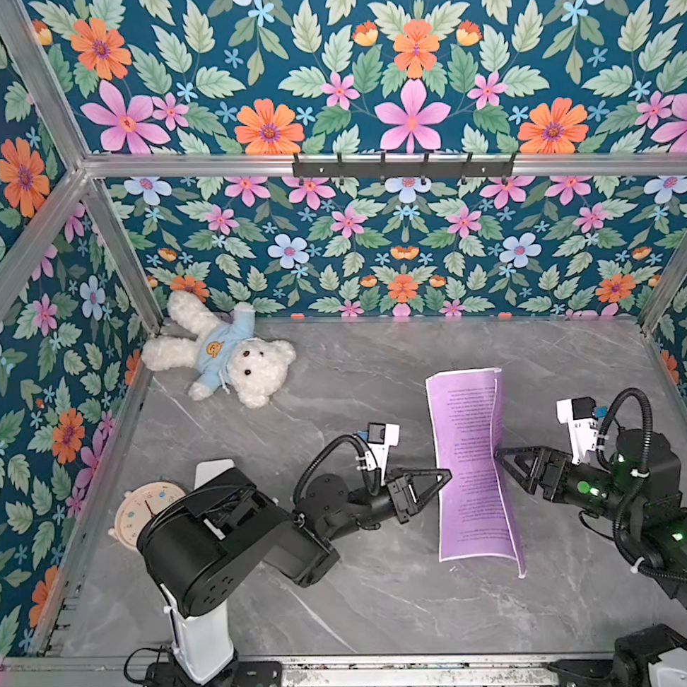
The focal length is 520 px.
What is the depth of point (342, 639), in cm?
80.0
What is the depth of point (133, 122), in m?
0.90
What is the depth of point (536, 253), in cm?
112.3
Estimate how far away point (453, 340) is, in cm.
118.6
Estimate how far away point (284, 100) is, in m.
0.87
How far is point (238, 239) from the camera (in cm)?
109.4
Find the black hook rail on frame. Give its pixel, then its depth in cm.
(340, 169), 93.0 cm
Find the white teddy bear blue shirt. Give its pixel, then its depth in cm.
(225, 351), 105.1 cm
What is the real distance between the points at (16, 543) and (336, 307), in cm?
75.4
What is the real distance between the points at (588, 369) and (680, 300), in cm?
25.9
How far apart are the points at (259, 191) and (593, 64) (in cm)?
61.9
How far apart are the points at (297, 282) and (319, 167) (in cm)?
30.8
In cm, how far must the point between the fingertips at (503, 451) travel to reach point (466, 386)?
11.8
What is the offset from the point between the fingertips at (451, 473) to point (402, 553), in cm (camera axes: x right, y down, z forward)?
-6.8, 15.8, 10.3
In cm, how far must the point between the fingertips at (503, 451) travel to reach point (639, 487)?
21.3
